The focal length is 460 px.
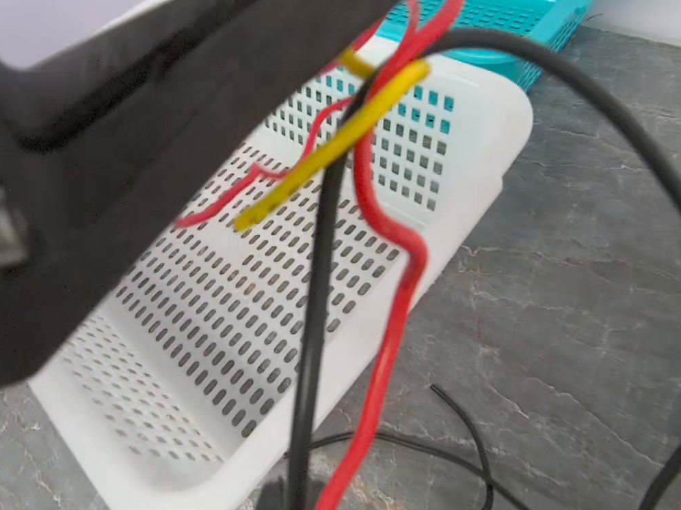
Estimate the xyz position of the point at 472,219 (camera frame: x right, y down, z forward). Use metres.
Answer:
(0.056, -0.015, 0.210)

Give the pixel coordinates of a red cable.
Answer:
(378, 363)

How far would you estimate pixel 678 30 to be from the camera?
1.423 ft

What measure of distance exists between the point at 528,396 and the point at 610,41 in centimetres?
31.3

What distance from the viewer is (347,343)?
0.608 feet

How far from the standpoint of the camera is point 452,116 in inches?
10.90

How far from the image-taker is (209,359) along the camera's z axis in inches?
11.79

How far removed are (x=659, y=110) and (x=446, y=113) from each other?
0.642ft

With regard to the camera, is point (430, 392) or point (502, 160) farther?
point (430, 392)

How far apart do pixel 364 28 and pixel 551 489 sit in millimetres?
248

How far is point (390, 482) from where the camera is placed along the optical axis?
252 millimetres

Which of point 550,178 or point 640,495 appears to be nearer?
point 640,495

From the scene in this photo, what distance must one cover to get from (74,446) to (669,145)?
15.92 inches

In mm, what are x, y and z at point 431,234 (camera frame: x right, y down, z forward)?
(38, -9, 207)

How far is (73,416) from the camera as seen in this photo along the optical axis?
0.594ft

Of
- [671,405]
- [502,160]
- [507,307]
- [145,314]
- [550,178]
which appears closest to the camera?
[502,160]

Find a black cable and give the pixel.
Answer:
(311, 349)

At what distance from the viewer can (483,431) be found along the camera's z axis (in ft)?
0.858

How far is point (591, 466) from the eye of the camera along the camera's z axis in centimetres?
24.7
